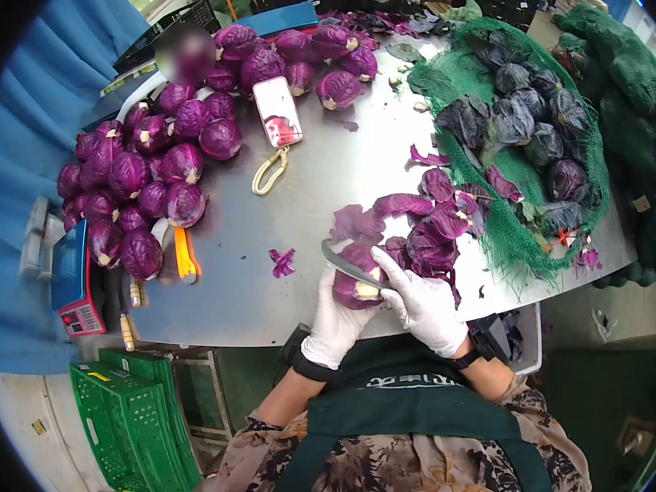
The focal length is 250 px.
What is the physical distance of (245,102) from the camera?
60.3 cm

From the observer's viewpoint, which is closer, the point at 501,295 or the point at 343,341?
the point at 343,341

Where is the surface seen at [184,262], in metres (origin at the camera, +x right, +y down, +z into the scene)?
(-0.300, 0.034, 0.465)

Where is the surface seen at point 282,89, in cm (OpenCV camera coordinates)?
(-10.4, -33.4, 45.9)

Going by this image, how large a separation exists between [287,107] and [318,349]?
0.468m

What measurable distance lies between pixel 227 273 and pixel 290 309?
144 mm

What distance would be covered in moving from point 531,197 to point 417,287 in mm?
388

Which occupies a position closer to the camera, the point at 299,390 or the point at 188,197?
the point at 299,390

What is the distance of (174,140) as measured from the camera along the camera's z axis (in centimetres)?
48.9

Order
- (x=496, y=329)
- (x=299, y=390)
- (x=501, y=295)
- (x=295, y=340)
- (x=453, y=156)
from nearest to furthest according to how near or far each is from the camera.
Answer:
(x=496, y=329) < (x=299, y=390) < (x=295, y=340) < (x=501, y=295) < (x=453, y=156)

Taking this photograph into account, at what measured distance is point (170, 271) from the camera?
0.486 metres

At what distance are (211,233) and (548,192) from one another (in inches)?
30.98

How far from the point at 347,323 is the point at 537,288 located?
1.350 ft

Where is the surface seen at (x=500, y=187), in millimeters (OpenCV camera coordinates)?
(370, -128, 438)

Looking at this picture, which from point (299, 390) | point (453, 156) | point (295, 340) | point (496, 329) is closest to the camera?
point (496, 329)

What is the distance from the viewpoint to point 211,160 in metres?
0.546

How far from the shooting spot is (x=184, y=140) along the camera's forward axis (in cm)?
49.0

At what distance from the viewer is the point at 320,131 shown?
20.73 inches

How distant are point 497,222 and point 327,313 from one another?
353 mm

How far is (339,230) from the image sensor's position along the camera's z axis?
0.453 meters

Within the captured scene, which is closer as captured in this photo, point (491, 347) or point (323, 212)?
point (491, 347)

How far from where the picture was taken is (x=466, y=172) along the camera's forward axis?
415 mm

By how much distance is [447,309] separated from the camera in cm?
29.1
